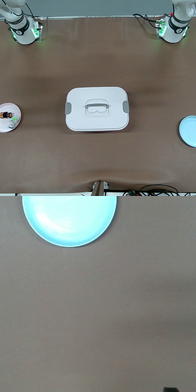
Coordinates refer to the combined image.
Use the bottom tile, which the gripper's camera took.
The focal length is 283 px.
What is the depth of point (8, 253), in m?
0.587
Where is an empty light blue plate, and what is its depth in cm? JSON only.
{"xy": [70, 197], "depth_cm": 56.0}
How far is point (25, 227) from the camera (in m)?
0.578
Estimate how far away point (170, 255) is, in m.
0.585
